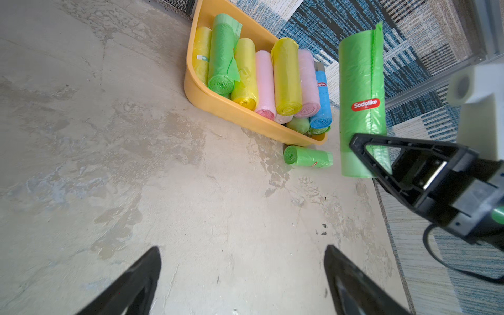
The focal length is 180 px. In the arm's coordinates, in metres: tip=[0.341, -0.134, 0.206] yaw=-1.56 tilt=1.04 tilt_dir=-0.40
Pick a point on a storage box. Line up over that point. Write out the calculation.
Storage box: at (231, 109)
Where the gripper would land: (165, 246)
Offset right in the picture ≈ 0.057 m
Offset up in the picture ≈ 0.192 m
Picture right, in the arm's axes = (cos(yaw), sin(yaw)) = (cos(-1.56), sin(-1.56)) = (0.011, -1.000)
Picture up, in the arm's axes = (-sin(yaw), cos(yaw)) = (1.000, 0.011)
Move = offset right × picture right + offset up × picture up = 0.057 × (0.011, -1.000) + 0.192 × (1.000, 0.011) = (0.193, -0.055) m
Target = tip + move = (0.341, -0.134) + (0.193, -0.055) = (0.534, -0.189) m
Distance to move = √(0.193² + (-0.055)²) = 0.201 m
Lined up before the move (within 0.02 m)? 0.201 ≥ 0.02, so no
